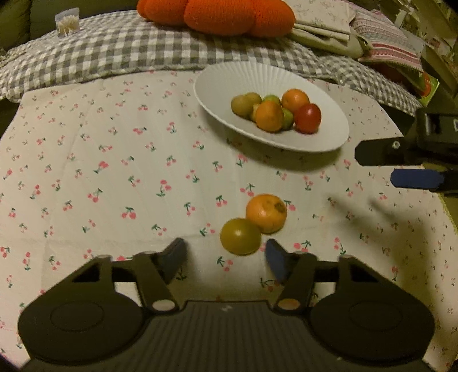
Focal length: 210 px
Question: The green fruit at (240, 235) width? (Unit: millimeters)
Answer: 34 mm

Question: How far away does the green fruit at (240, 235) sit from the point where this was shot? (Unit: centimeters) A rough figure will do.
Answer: 16 cm

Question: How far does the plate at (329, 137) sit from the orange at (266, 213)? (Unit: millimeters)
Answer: 147 mm

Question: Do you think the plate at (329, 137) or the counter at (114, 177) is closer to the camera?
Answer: The counter

